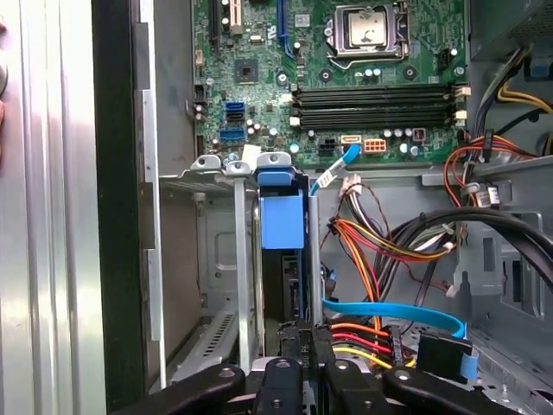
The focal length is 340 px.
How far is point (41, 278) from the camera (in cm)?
34.0
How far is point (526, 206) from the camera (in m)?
0.235
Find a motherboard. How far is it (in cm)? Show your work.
Pixel: (306, 78)
Endpoints: (194, 84), (466, 84)
Apparent span = 466 − 194 = 272 px
Real span ≈ 24.2 cm
Depth = focal length × real span / apparent span = 340 × 24.2 / 272 = 30.2 cm
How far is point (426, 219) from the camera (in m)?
0.266
